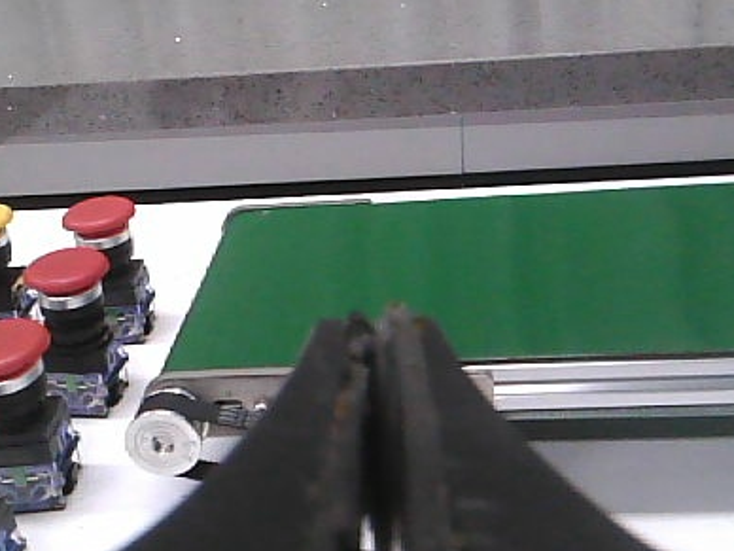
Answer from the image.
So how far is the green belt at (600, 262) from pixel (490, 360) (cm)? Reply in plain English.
8.9cm or so.
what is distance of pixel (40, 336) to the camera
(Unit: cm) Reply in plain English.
Close to 38.6cm.
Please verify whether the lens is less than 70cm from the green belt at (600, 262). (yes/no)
Yes
